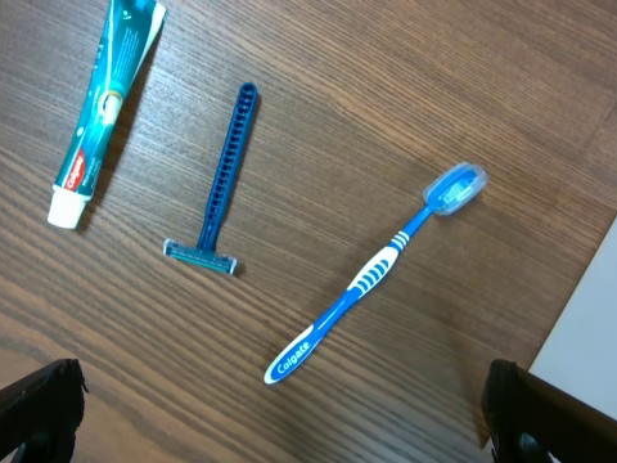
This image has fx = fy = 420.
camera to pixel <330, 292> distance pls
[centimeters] around 27.0 cm
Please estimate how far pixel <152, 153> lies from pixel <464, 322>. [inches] around 9.0 in
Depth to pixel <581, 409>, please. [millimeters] around 72 mm
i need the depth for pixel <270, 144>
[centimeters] around 26.1 cm
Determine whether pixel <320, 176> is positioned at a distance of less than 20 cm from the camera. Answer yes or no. no
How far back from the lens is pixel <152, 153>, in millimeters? around 254 mm
